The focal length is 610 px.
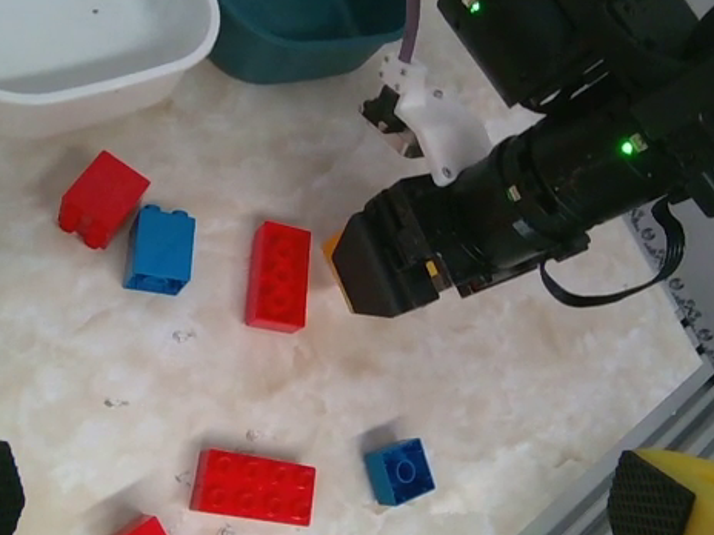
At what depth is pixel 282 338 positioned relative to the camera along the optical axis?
1.241 feet

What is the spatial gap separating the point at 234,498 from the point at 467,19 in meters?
0.26

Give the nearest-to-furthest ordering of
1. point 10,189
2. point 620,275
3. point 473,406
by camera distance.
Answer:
point 10,189 < point 473,406 < point 620,275

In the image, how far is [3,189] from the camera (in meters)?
0.32

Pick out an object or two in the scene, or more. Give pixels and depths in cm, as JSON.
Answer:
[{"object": "red brick", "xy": [277, 275], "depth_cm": 36.6}]

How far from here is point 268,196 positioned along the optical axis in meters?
0.41

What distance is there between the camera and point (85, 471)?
0.984 feet

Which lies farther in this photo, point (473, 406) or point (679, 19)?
point (473, 406)

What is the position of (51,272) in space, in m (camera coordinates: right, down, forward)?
(-0.168, 0.003, 0.321)

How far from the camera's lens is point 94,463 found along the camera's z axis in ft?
0.99

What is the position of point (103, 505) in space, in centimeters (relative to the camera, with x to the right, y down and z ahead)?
(-12.9, 12.1, 30.0)

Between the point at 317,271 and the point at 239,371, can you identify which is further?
the point at 317,271

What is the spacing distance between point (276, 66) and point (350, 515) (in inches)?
11.33

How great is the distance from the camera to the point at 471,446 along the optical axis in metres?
0.42

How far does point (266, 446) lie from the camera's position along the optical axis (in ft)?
1.16

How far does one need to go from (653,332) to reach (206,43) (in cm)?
45.5

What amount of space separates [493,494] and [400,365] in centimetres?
10.8

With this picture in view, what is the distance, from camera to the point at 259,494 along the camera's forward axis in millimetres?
323
